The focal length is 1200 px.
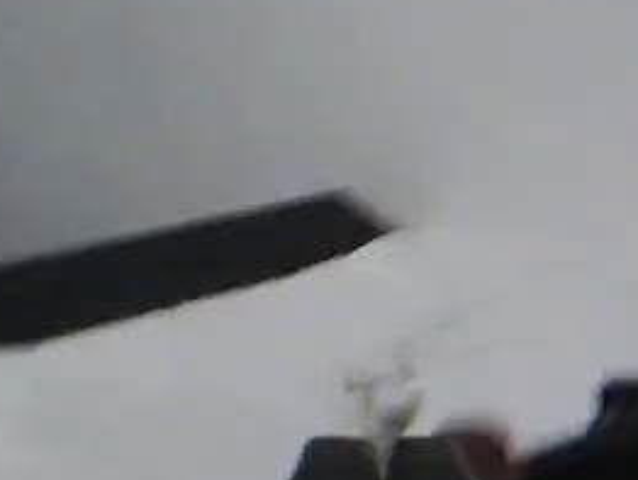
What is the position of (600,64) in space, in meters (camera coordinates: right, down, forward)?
(0.170, -0.106, 0.718)

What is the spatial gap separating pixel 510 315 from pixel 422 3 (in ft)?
0.722

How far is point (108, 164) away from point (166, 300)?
0.740 feet

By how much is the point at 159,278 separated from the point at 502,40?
290 mm

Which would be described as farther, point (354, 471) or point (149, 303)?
point (149, 303)

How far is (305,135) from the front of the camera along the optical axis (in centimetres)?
88.4

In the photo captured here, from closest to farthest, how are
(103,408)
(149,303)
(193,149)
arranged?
(103,408) → (149,303) → (193,149)

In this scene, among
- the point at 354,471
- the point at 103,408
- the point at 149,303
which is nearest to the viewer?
the point at 354,471

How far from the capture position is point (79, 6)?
98.3 cm

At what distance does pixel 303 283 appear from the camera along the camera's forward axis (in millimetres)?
903

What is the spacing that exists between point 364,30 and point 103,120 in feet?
0.905

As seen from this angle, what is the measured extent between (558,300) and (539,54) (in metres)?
0.164

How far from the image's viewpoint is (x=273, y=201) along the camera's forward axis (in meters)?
0.916

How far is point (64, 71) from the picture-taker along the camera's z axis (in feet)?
3.323

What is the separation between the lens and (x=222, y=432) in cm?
71.5

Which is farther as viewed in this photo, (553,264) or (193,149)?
(193,149)

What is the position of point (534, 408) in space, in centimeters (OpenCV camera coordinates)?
(14.7, 11.4, 82.1)

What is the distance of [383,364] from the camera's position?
83.4cm

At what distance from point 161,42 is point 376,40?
199mm

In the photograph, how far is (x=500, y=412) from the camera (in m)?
0.829

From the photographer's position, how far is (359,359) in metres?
0.829

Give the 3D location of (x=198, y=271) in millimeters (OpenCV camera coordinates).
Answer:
(-87, 23, 871)
